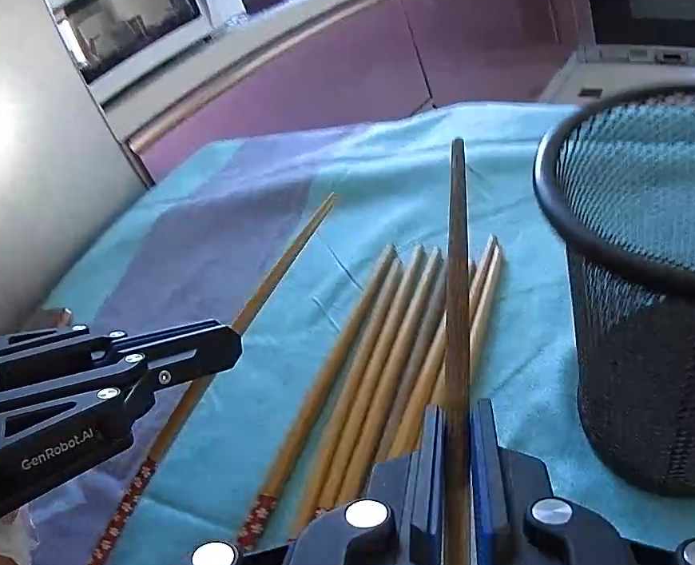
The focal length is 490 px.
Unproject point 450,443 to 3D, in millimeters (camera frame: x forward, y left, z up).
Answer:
(107, -23, -37)

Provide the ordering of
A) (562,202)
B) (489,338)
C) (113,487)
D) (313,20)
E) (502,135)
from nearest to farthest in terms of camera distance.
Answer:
1. (562,202)
2. (489,338)
3. (113,487)
4. (502,135)
5. (313,20)

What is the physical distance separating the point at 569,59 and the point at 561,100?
371mm

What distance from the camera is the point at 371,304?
227 millimetres

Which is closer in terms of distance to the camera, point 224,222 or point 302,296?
point 302,296

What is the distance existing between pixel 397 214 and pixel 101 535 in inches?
9.06

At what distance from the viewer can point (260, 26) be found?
0.733m

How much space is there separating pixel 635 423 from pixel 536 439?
1.83 inches

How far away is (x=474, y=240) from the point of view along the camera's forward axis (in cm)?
23.1

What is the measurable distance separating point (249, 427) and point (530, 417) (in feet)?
0.385

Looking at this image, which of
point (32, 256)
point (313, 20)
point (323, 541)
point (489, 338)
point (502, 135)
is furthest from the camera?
point (313, 20)

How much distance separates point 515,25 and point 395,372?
1.664m

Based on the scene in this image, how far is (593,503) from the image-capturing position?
0.402 feet

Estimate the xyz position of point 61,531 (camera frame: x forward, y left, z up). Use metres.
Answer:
(0.202, 0.158, -0.124)

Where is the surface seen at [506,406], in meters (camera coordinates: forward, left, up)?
(0.162, -0.055, -0.044)

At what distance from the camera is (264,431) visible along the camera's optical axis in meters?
0.198

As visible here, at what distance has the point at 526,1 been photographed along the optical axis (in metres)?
1.505

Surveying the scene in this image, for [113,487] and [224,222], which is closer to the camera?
[113,487]

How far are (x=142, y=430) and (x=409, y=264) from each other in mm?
161

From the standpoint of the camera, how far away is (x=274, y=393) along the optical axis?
0.697 ft

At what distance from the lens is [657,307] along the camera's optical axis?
0.077 m

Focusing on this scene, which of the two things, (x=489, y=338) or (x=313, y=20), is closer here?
(x=489, y=338)

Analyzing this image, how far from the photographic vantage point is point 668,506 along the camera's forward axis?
0.111m
